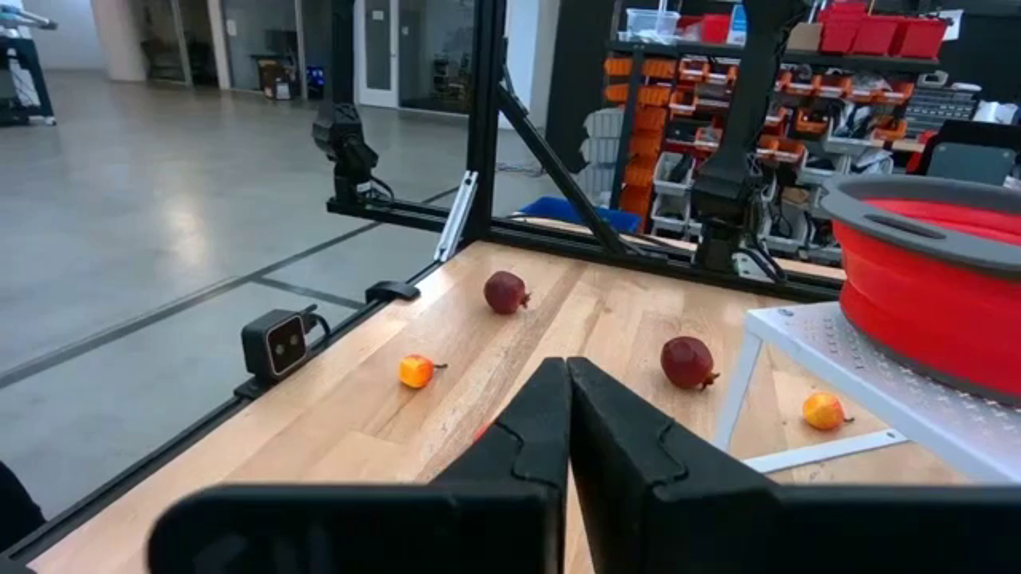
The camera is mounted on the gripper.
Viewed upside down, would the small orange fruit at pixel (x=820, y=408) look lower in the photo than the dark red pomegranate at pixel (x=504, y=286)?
No
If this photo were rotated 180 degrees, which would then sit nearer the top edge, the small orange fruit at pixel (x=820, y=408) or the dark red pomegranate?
The small orange fruit
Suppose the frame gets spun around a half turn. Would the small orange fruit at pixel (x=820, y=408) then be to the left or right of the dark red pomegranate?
Left
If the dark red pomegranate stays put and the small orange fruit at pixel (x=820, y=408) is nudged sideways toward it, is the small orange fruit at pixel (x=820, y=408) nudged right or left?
Left
